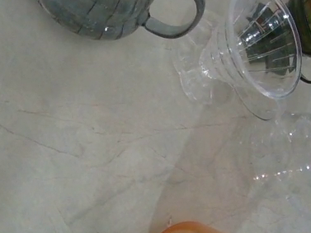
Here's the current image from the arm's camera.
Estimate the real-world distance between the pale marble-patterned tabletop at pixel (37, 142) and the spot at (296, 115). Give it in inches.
roughly 13.9 inches
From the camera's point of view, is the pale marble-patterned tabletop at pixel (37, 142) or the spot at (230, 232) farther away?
The spot at (230, 232), I'd say.
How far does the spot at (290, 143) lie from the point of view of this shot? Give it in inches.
Roughly 16.8 inches from the viewpoint.
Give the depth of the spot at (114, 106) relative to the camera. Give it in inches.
The camera is 10.9 inches from the spot at (114, 106).
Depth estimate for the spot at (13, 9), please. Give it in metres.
0.243 metres, roughly.
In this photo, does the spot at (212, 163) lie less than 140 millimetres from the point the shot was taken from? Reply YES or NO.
NO
